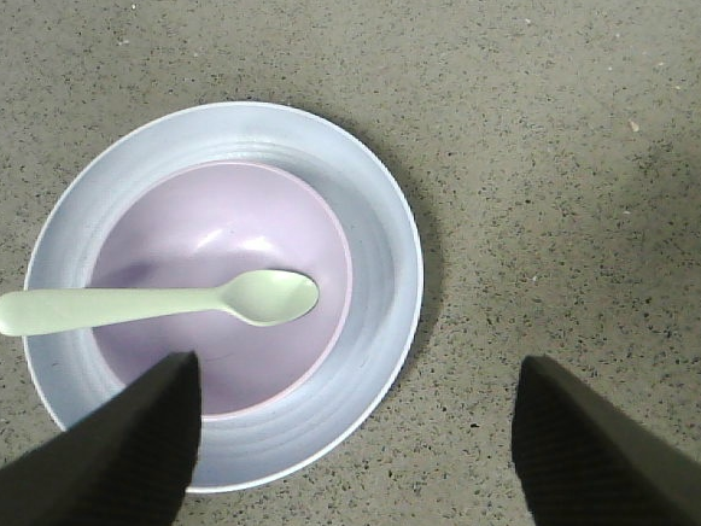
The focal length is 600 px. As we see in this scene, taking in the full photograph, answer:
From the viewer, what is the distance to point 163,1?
1.473ft

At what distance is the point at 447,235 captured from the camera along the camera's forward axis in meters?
0.365

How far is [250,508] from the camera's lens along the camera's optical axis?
0.322m

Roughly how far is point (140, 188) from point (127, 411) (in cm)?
30.7

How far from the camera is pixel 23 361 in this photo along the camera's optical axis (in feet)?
1.178

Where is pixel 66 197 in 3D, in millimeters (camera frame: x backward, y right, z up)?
(-365, -169, 40)

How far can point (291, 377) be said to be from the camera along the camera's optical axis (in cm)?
30.2

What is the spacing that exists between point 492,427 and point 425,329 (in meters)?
0.064

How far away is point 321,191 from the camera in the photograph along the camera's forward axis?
37.0cm

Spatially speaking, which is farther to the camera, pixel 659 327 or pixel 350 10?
pixel 350 10

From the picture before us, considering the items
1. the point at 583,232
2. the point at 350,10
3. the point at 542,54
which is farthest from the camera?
the point at 350,10

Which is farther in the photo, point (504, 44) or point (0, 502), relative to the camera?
point (504, 44)

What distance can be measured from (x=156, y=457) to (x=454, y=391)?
0.832 feet

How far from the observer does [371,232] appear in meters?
0.355

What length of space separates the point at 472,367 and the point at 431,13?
0.828 feet

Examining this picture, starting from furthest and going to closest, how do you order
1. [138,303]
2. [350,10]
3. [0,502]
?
[350,10], [138,303], [0,502]

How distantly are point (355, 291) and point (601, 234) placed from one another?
15.1 cm

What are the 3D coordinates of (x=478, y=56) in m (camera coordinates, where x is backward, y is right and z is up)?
(-0.409, 0.088, 0.142)

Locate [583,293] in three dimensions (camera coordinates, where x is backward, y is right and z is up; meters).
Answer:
(-0.345, 0.134, -0.018)

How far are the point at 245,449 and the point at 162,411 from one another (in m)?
0.232

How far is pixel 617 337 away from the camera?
1.099ft

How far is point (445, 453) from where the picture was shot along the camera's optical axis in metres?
0.322
